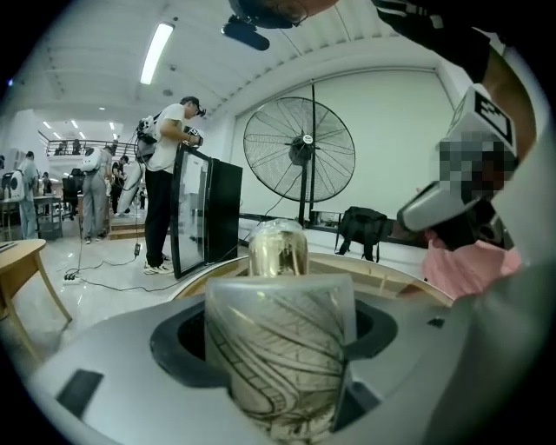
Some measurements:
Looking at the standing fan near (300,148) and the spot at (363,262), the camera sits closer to the spot at (363,262).
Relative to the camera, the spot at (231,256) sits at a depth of 145.1 cm.
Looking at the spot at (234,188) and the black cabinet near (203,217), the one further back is the spot at (234,188).
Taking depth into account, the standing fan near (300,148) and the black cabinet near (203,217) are 100.1 cm apart.
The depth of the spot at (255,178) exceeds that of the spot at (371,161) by 92.9 cm.
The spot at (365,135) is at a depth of 112.8 cm.
